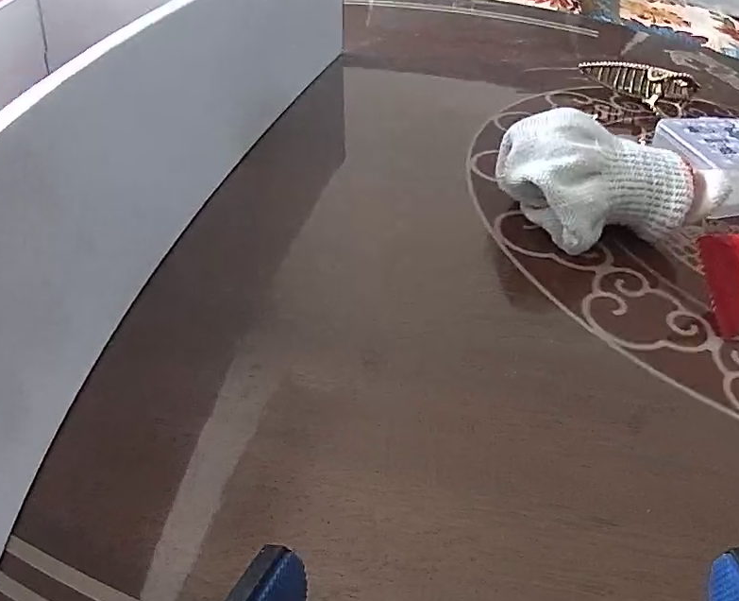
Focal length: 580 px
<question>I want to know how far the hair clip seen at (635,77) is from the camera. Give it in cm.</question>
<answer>36.6 centimetres.</answer>
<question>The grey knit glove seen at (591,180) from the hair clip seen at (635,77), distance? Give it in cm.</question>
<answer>20.4 centimetres.</answer>
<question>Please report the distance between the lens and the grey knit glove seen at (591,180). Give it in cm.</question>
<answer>22.6 centimetres.</answer>
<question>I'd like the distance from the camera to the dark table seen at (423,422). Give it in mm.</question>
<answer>186 millimetres.</answer>
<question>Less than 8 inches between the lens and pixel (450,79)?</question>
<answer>No.</answer>
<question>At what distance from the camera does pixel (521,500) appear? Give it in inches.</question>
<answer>6.4 inches.</answer>
